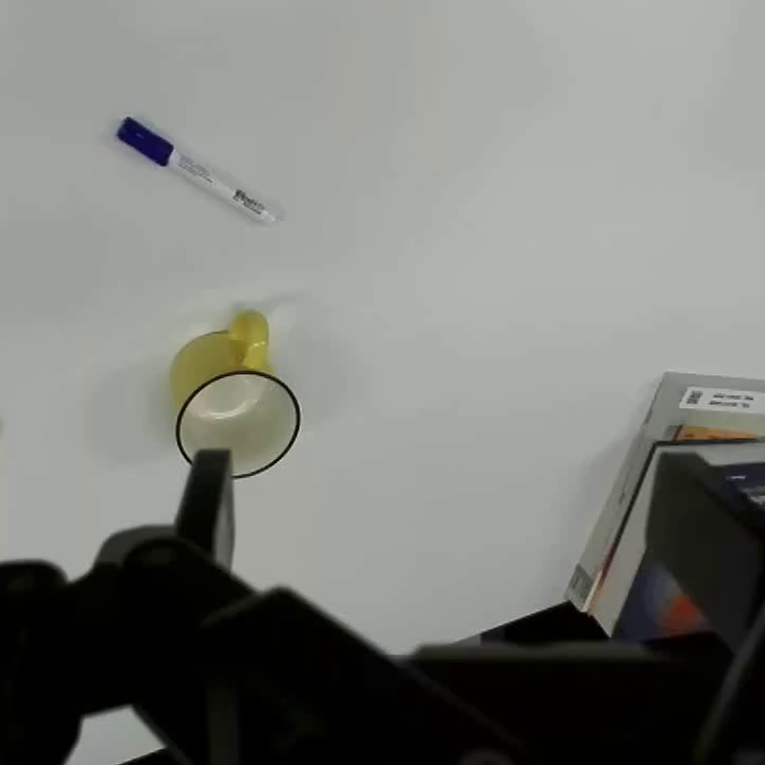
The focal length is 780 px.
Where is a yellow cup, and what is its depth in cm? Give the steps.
Pixel: (237, 407)
Endpoints: (203, 334), (256, 472)
Size in the image = sqrt((256 - 203)^2 + (472 - 334)^2) = 148 px
Physical size: about 12.0 cm
Distance from the camera = focal length * physical size / size in the image = 780 * 12.0 / 148 = 63.2 cm
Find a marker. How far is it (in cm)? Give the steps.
Pixel: (138, 136)
Endpoints: (121, 126), (275, 222)
Size in the image = sqrt((275 - 121)^2 + (222 - 126)^2) = 181 px
Physical size: about 13.6 cm
Distance from the camera = focal length * physical size / size in the image = 780 * 13.6 / 181 = 58.6 cm
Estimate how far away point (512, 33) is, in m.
0.600
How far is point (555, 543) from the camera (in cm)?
89.2
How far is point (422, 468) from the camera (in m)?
0.783
